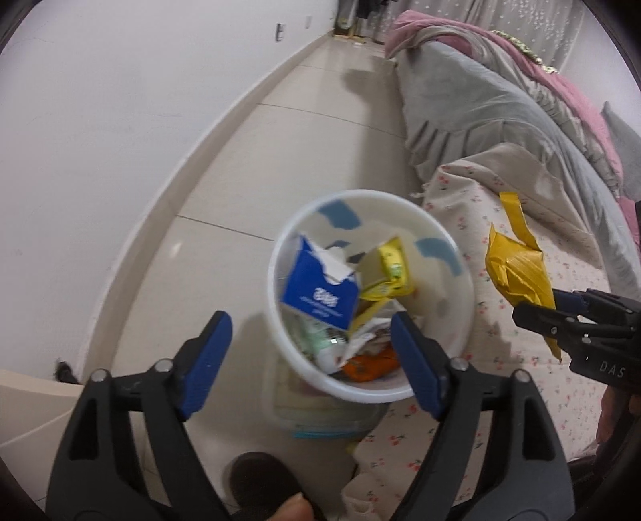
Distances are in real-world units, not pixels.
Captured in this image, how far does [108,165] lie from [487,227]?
1.800ft

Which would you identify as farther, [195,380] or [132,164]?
[132,164]

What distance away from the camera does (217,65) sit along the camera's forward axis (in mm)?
472

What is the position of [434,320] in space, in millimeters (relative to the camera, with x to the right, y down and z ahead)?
(128, 70, 226)

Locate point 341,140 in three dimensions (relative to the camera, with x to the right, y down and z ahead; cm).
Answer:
(10.4, -37.2, 75.4)

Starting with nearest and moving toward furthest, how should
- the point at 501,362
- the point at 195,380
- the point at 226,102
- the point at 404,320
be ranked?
the point at 195,380
the point at 404,320
the point at 501,362
the point at 226,102

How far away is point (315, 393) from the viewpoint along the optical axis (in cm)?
30.2

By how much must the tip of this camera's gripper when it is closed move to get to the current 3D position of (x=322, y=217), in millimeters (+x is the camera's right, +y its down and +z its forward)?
(11, -67, 94)

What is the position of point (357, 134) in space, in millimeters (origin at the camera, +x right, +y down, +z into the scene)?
(165, -412, 782)

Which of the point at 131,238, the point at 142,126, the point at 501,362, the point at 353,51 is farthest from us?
the point at 353,51

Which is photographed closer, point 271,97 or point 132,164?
point 132,164

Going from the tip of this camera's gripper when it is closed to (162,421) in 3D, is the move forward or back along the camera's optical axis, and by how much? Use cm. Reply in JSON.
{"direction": "back", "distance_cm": 8.5}

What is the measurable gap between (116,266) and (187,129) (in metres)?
0.349

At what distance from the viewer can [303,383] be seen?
0.308 m

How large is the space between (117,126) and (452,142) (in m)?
0.600

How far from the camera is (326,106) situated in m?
0.861

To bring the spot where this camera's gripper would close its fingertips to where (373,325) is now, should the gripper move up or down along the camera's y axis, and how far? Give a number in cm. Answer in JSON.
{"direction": "down", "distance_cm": 3.2}

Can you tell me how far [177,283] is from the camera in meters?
0.464

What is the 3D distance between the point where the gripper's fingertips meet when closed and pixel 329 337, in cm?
12.2

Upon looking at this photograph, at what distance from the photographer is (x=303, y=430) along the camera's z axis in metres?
0.269

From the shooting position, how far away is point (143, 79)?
279mm

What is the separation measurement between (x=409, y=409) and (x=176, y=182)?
60.6 centimetres

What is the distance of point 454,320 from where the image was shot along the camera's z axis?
0.190 m

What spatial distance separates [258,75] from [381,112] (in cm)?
52.8

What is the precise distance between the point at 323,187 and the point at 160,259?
1.461 ft

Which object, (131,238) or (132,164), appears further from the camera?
(131,238)

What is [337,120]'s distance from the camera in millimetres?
810
